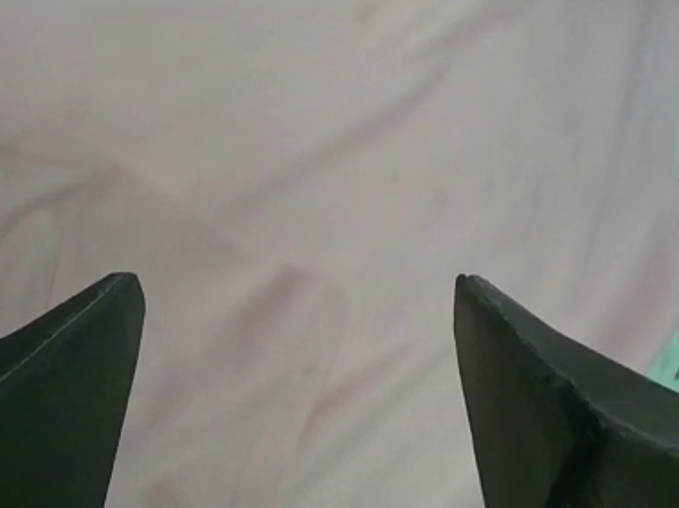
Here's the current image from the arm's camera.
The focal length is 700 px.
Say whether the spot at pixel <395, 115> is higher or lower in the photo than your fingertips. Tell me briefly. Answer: The spot at pixel <395, 115> is higher in the photo.
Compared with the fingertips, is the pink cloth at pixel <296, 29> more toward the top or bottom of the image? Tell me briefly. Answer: The pink cloth at pixel <296, 29> is nearer the top of the image than the fingertips.
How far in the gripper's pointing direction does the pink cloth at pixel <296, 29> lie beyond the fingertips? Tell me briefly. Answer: Approx. 6.3 inches.
